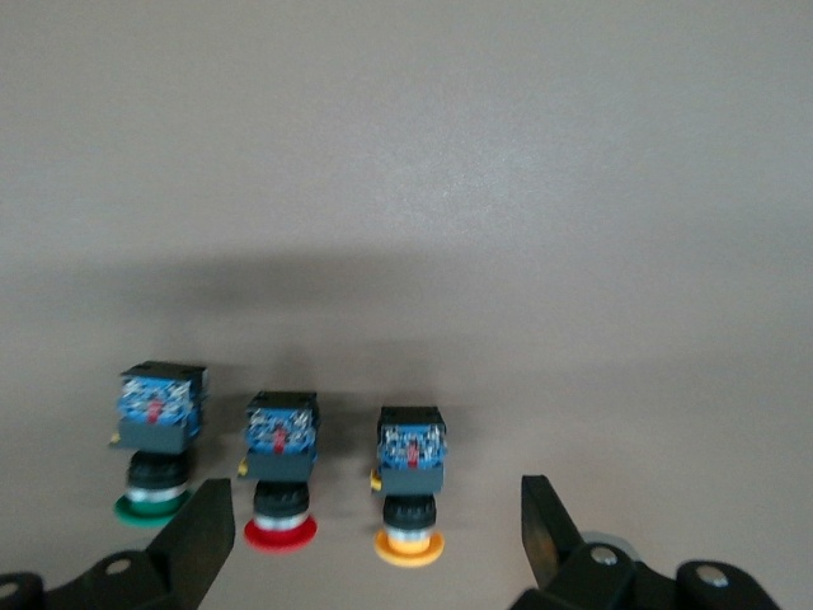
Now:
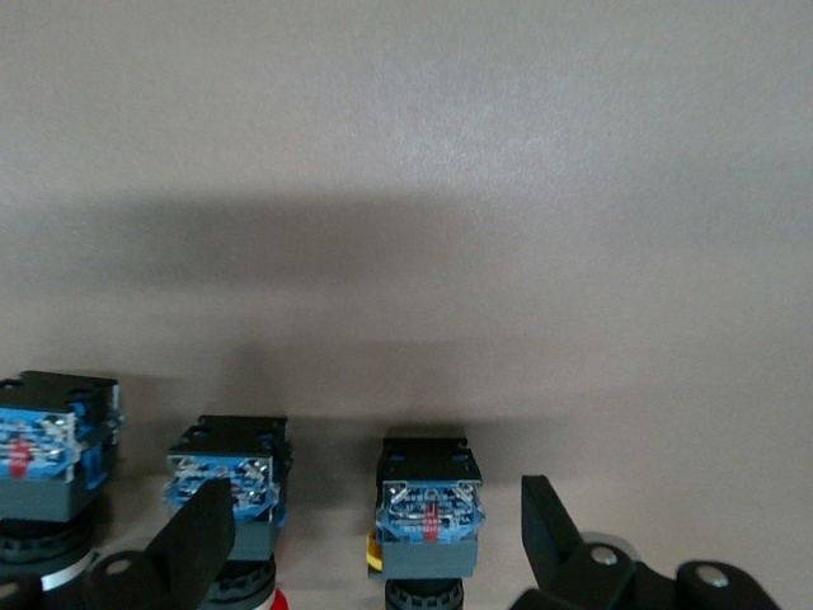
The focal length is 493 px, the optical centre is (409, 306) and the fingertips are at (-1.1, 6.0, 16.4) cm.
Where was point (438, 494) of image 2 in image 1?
[417, 435]
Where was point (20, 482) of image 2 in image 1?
[153, 427]
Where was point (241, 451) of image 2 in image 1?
[292, 407]
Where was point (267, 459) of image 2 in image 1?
[308, 412]
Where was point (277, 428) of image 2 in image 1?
[312, 398]
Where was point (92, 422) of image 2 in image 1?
[195, 391]
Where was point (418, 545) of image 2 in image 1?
[404, 471]
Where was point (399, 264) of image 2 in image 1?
[397, 291]
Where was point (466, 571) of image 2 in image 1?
[436, 489]
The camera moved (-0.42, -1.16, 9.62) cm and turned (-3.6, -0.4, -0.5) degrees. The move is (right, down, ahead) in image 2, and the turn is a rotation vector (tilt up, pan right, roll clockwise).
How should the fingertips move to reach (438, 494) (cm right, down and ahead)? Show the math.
In image 1: (417, 435)
Lens distortion: small
With the camera's turn undone = (417, 435) rotated by (3.6, 0.4, 0.5) degrees = (419, 402)
Disparity in y = 402 - 494 = -92 px
Pixels from centre = 402 - 306 = 96 px
Depth = (focal length * move down - pixels from centre * move ahead) / disparity = (493 * (-1.16) - 96 * 9.62) / (-92) = (-571.88 - 923.52) / (-92) = -1495.4 / (-92) = 16.3 cm
Right of the camera = (x - centre x) * depth / focal length = (438 - 409) * 16.3 / 493 = 1.0 cm
Down from the camera = (y - centre y) * depth / focal length = (494 - 306) * 16.3 / 493 = 6.2 cm
From the fingertips = (right, down, depth) - fingertips = (1.0, 6.2, 16.3) - (-1.1, 6.0, 16.4) = (2.1, 0.2, -0.1) cm
Would closing now pinch that exact spot? maybe
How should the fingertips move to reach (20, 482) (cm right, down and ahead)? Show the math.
In image 1: (153, 427)
Lens distortion: small
With the camera's turn undone = (153, 427) rotated by (3.6, 0.4, 0.5) degrees = (160, 392)
Disparity in x = 160 - 20 = 140 px
Pixels from centre = 160 - 409 = -249 px
Depth = (focal length * move right - pixels from centre * move ahead) / disparity = (493 * (-0.42) - (-249) * 9.62) / 140 = (-207.06 - (-2395.38)) / 140 = 2188.32 / 140 = 15.6 cm
Right of the camera = (x - centre x) * depth / focal length = (20 - 409) * 15.6 / 493 = -12.3 cm
Down from the camera = (y - centre y) * depth / focal length = (482 - 306) * 15.6 / 493 = 5.6 cm
From the fingertips = (right, down, depth) - fingertips = (-12.3, 5.6, 15.6) - (-1.1, 6.0, 16.4) = (-11.2, -0.4, -0.8) cm
Would closing now pinch that exact spot? no
